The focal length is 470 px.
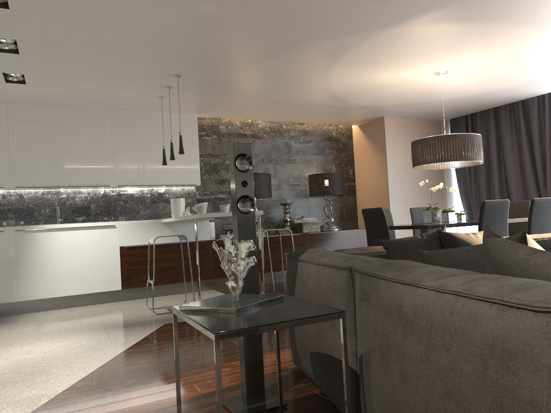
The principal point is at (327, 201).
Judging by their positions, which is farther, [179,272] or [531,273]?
[179,272]

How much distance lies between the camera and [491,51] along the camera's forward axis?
16.0 ft

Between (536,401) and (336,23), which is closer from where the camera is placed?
(536,401)

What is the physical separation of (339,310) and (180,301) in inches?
177

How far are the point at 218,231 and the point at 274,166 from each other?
1.41m

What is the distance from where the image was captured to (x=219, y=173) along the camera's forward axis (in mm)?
7299

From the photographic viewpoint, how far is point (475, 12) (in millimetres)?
3894

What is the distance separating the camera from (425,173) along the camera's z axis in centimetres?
818

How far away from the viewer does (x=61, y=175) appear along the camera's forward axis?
5.94 metres

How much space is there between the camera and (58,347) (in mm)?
3692

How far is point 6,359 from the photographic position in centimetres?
341

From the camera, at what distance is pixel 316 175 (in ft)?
25.0

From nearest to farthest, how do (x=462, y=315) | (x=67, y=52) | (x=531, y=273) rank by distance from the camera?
(x=462, y=315)
(x=531, y=273)
(x=67, y=52)

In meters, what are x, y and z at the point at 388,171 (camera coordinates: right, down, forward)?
(0.99, -0.50, 7.69)

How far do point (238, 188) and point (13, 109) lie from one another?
4.94 m

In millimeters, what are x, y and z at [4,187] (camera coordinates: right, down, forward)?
(-3845, -171, 5625)

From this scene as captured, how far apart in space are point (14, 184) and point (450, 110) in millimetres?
6167

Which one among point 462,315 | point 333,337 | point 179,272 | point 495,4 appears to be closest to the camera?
point 462,315

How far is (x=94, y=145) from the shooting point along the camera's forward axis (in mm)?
6144

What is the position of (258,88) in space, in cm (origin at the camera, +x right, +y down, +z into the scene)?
(-84, -137, 574)

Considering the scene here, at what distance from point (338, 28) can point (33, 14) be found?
232cm

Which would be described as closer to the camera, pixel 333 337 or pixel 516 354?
pixel 516 354

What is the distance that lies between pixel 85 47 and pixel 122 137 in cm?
232
